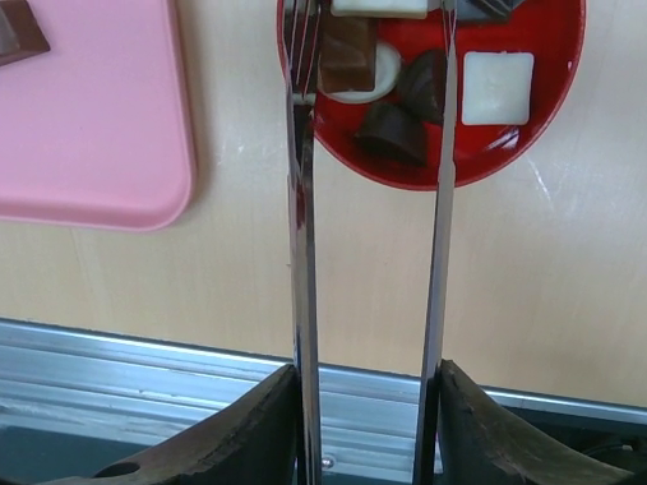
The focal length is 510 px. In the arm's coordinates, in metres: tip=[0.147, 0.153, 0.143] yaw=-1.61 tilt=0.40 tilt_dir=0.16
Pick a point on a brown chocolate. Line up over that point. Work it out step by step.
Brown chocolate: pixel (8, 33)
Spot straight below the gripper: (396, 234)
Error right in the image ≈ -0.157 m
Error up in the image ≈ 0.093 m
Image right, in the arm's axes = (cos(yaw), sin(yaw)) = (cos(-1.61), sin(-1.61)) = (-0.039, -0.999)
Image up, in the arm's axes = (-sin(yaw), cos(yaw)) = (0.999, -0.039)
Move = error right × image right + error up × image up = -0.157 × (-0.039, -0.999) + 0.093 × (0.999, -0.039) = (0.099, 0.153) m
New position = tip + move = (0.147, 0.153) + (0.099, 0.153) = (0.246, 0.306) m
Length of the move = √(0.099² + 0.153²) = 0.182 m
Lined up before the move (within 0.02 m)? 0.182 ≥ 0.02, so no
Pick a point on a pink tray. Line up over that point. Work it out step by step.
Pink tray: pixel (84, 139)
Spot straight below the gripper: (396, 234)
Error right in the image ≈ -0.149 m
Error up in the image ≈ 0.049 m
Image right, in the arm's axes = (cos(yaw), sin(yaw)) = (cos(-1.61), sin(-1.61)) = (-0.039, -0.999)
Image up, in the arm's axes = (-sin(yaw), cos(yaw)) = (0.999, -0.039)
Move = error right × image right + error up × image up = -0.149 × (-0.039, -0.999) + 0.049 × (0.999, -0.039) = (0.055, 0.147) m
New position = tip + move = (0.147, 0.153) + (0.055, 0.147) = (0.202, 0.300) m
Length of the move = √(0.055² + 0.147²) = 0.157 m
Lined up before the move (within 0.02 m)? 0.157 ≥ 0.02, so no
